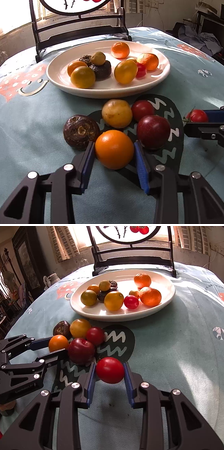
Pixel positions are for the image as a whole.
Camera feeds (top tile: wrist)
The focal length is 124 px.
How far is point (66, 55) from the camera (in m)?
0.271
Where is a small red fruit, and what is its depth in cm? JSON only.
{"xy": [142, 109], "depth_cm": 14.8}
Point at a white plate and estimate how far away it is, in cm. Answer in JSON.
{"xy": [60, 71], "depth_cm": 23.7}
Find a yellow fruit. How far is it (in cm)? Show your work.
Position in the image: (117, 112)
Edge pixels: (101, 114), (132, 113)
Size in pixels = √((132 − 101)² + (114 − 113)²) = 31 px
Real size ≈ 3.6 cm
Depth = focal length × real size / size in pixels = 124 × 3.6 / 31 = 14.4 cm
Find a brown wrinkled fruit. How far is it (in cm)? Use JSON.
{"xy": [80, 131], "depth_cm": 13.2}
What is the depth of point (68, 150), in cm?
13.4
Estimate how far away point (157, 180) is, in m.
0.068
